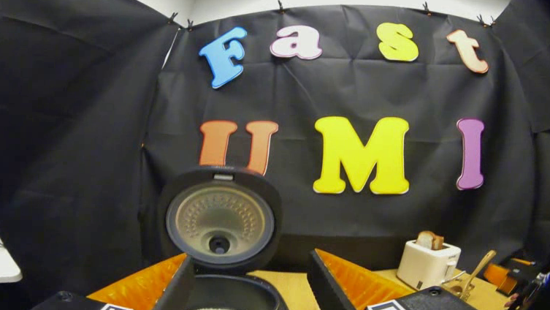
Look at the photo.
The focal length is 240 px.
distance camera to the spot at pixel <374, 55> = 75.8 cm.
the spot at pixel <150, 207> distance from viewpoint = 87.1 cm.
camera range to the spot at pixel <220, 28> = 99.7 cm.
the spot at pixel <425, 178> camera distance = 65.2 cm.
the spot at pixel <91, 53> camera range = 63.1 cm.
